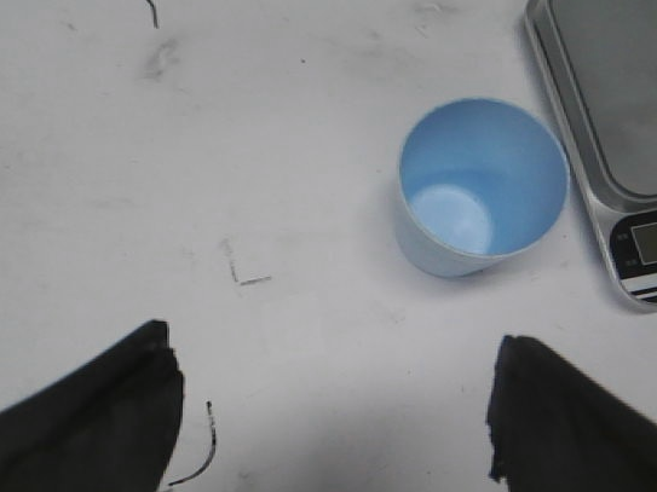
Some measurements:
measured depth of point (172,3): 0.38 m.
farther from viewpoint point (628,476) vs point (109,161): Point (109,161).
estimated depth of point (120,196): 0.34 m.
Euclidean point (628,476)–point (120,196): 0.31 m.
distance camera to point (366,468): 0.30 m.
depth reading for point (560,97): 0.33 m.
